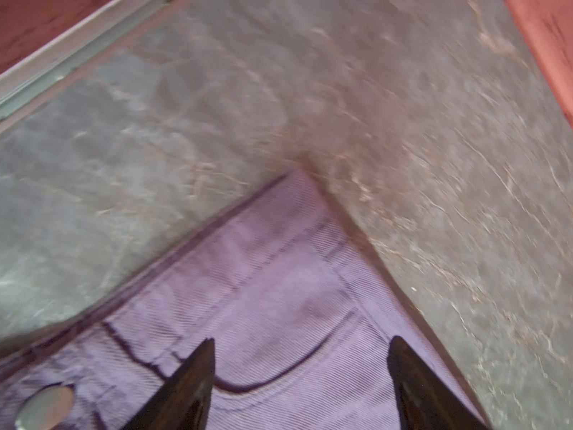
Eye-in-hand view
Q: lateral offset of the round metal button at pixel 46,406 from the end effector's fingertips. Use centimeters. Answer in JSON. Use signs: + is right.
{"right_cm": -13.5}
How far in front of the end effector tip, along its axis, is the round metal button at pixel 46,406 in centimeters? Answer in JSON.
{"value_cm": 0.8}
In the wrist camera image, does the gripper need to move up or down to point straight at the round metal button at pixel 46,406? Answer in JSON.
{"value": "down"}
